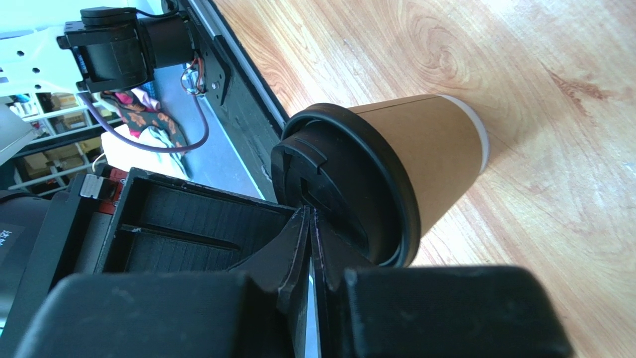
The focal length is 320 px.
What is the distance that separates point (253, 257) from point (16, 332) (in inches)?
3.96

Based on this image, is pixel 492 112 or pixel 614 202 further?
pixel 492 112

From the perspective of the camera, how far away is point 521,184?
6.81 inches

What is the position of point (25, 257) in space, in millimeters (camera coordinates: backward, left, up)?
(-127, 116, -32)

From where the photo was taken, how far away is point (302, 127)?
14.9 cm

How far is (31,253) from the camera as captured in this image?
12.9 cm

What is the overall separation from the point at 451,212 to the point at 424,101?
0.087m

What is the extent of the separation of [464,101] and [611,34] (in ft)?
0.216

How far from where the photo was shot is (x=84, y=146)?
13.749 feet

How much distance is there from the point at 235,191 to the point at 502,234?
440 mm

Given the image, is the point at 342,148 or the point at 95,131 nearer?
the point at 342,148

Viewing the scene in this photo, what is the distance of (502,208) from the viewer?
0.187 m

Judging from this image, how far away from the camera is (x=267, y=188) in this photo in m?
0.435

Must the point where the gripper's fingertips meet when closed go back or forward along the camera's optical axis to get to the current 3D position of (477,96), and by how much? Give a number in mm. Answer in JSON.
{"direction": "forward", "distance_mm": 25}

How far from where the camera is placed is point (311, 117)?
14.3 centimetres

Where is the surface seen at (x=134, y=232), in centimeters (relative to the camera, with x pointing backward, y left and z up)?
(-13.2, 7.4, -2.3)

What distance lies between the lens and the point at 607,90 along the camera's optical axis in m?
0.132

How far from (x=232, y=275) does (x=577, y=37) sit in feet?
0.555

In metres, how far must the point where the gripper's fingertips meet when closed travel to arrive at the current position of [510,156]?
0.113

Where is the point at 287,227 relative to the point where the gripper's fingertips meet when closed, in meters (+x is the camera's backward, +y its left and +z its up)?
(0.033, 0.009, -0.001)

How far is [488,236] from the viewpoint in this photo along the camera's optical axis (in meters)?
0.201

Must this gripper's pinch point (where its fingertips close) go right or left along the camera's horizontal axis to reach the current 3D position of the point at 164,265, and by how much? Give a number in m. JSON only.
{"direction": "left", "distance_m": 0.064}

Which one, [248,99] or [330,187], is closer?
[330,187]

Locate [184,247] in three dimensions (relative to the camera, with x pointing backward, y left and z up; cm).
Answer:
(-14.1, 5.7, -3.1)

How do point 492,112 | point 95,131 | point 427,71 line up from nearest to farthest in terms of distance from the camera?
point 492,112, point 427,71, point 95,131

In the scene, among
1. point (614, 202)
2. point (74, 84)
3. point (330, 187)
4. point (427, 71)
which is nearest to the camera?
point (330, 187)

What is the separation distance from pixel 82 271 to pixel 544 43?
0.728 ft
